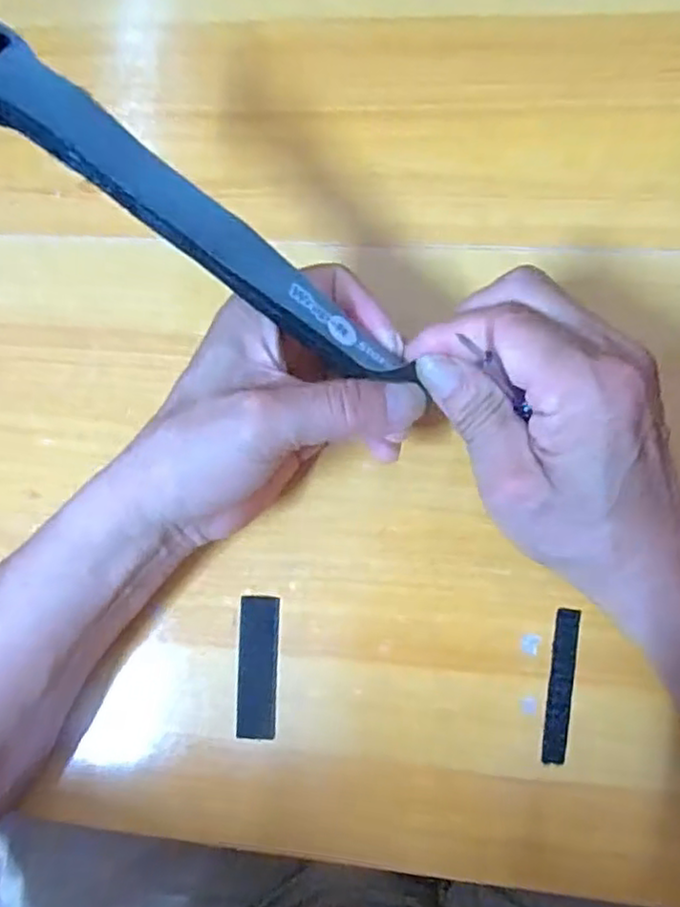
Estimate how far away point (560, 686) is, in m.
0.311
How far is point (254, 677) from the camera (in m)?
0.328
